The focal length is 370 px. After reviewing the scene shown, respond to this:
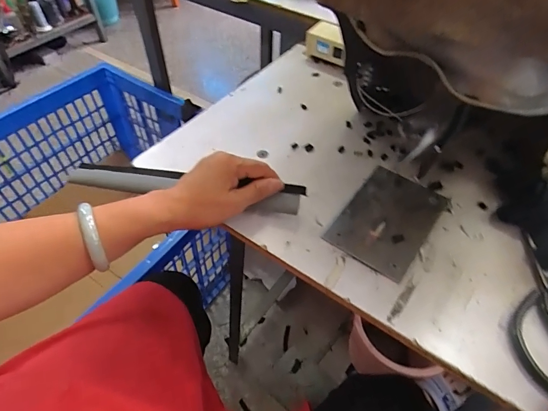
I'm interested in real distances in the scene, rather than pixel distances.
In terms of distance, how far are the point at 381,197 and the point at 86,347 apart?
40.6 cm

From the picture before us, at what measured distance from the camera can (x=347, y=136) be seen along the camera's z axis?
516 mm

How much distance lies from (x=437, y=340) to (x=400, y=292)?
0.172 ft

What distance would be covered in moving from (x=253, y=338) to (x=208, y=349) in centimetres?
12.4

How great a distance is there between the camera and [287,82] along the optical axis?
59.4 centimetres

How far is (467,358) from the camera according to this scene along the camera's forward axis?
327 millimetres

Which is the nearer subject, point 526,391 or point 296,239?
point 526,391

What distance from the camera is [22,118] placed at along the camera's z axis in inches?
39.64

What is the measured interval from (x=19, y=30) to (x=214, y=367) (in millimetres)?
1691

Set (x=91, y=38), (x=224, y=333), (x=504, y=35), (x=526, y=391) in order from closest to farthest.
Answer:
(x=504, y=35)
(x=526, y=391)
(x=224, y=333)
(x=91, y=38)

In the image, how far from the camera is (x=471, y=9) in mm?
228

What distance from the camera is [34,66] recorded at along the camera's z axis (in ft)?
6.056

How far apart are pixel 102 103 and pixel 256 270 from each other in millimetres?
716

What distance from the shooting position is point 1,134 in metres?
0.970

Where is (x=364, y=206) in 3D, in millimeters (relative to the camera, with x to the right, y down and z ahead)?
(105, 1, 434)

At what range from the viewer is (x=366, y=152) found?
0.500 metres

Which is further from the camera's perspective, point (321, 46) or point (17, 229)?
point (321, 46)

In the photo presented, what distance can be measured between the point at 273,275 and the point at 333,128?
696 mm

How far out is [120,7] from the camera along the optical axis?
210.4 cm

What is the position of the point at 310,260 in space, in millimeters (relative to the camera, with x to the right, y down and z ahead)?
(39, 58, 388)

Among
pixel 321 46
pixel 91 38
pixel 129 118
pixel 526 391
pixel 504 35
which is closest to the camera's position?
pixel 504 35

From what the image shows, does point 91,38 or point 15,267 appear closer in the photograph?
point 15,267

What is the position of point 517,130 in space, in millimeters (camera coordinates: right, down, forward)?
(329, -101, 501)
